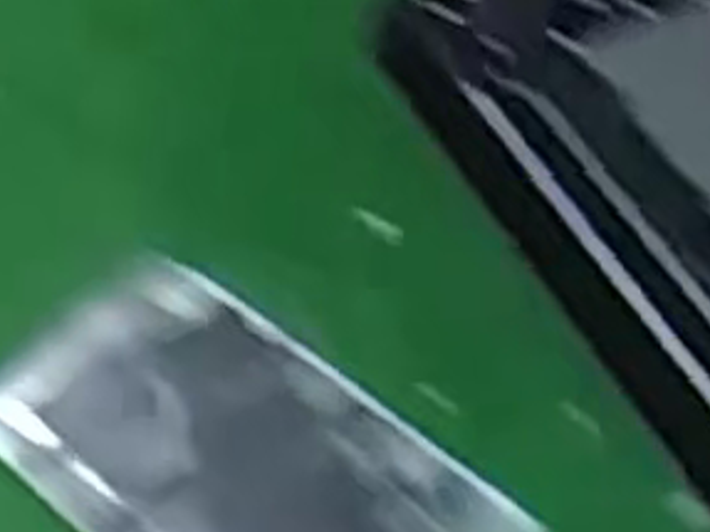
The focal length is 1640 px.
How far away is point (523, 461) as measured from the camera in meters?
0.345

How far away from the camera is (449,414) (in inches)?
13.89

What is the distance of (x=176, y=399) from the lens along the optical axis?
1.120 ft

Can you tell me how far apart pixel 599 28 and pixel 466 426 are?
4.18 inches

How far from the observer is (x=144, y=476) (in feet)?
1.087

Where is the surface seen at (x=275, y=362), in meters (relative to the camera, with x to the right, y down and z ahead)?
(-0.017, 0.021, 0.348)

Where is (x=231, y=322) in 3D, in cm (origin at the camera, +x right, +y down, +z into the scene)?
(-2.7, 1.2, 35.5)

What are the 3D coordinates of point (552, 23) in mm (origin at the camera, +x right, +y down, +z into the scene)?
(46, -57, 396)

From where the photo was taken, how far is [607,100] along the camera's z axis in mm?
372

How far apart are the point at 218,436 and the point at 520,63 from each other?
120mm

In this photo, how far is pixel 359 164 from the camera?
43.9 cm

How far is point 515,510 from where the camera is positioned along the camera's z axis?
0.336m

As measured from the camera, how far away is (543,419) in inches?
13.84

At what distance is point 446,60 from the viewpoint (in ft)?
1.321

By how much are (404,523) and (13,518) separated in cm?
7.8
